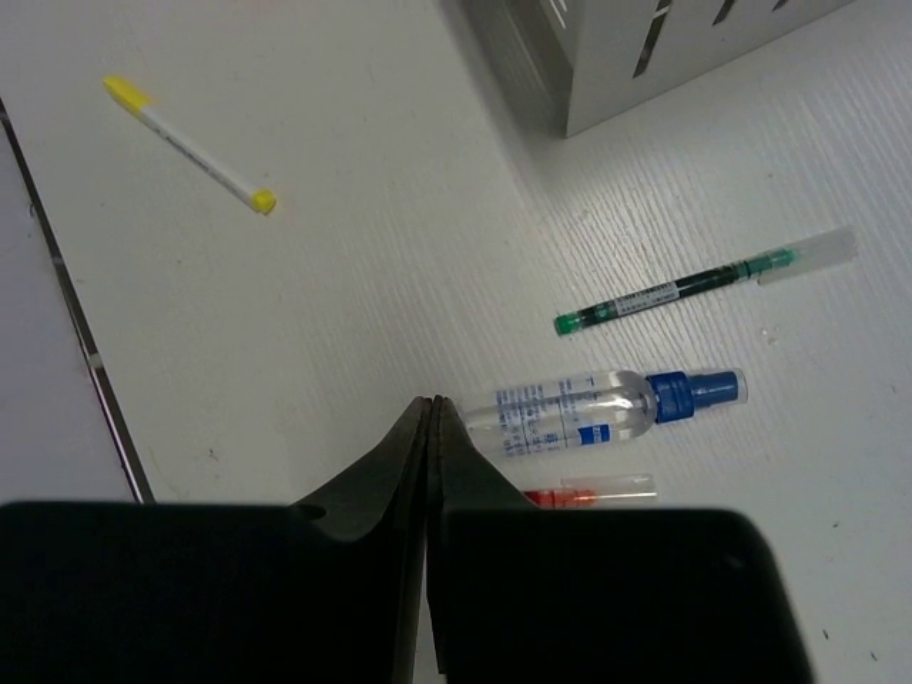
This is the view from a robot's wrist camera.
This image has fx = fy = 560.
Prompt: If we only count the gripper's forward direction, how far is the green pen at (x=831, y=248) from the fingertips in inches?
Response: About 4.6 inches, forward only.

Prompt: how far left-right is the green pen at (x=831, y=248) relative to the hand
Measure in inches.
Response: About 7.0 inches right.

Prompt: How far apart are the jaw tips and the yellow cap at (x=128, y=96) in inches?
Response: approx 11.5 inches

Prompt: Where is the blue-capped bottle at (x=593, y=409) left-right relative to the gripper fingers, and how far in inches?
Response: Just about 2.7 inches right.

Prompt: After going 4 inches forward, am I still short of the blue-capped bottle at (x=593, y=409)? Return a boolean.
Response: False

